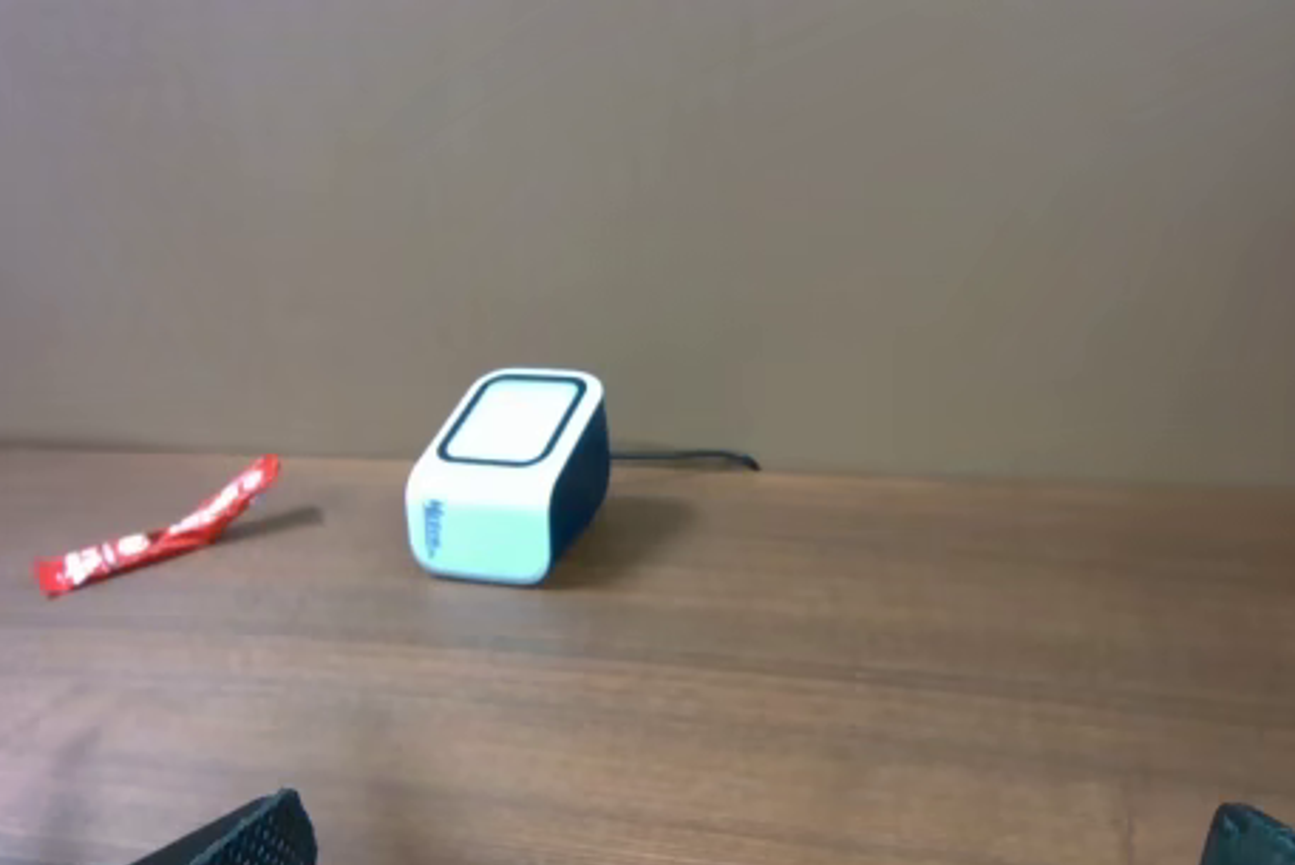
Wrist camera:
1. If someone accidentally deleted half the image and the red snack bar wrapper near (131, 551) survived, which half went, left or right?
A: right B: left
A
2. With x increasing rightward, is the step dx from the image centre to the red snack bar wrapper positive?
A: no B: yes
A
